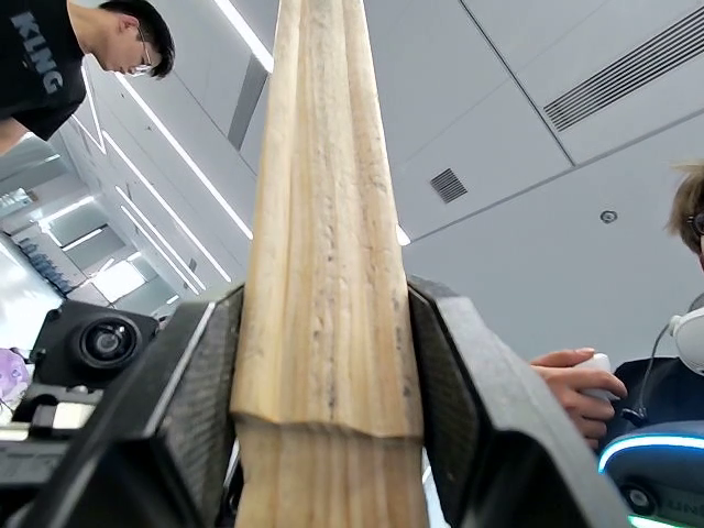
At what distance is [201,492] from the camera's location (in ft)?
0.20

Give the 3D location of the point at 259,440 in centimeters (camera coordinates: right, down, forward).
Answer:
(-1.9, 3.2, 6.7)

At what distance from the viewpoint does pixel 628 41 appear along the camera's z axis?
1.15 metres

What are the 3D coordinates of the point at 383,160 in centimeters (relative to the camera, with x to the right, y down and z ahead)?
(1.0, -3.8, 10.4)

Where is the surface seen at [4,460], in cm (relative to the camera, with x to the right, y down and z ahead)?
(-13.0, 6.7, 12.0)

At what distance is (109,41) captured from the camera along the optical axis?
950 mm

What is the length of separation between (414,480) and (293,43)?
0.15 meters

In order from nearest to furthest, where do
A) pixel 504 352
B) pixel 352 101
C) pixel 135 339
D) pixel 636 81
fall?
1. pixel 504 352
2. pixel 352 101
3. pixel 135 339
4. pixel 636 81

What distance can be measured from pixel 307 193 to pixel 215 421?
0.06m

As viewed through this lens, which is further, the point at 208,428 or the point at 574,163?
the point at 574,163

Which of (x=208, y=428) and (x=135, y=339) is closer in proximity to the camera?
(x=208, y=428)

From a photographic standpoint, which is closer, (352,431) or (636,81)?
(352,431)

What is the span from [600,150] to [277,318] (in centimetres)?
177.3

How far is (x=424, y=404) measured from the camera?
72 millimetres

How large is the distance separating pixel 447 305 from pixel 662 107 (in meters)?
1.71

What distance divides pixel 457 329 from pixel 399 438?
0.98 inches

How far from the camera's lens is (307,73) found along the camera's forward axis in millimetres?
121

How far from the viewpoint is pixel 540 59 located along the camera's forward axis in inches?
52.63

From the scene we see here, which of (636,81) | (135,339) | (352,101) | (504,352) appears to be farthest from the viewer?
(636,81)

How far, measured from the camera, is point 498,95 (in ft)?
4.93

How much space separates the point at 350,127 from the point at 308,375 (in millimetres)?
81

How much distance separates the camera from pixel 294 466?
0.216ft

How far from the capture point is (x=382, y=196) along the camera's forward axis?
0.317 ft
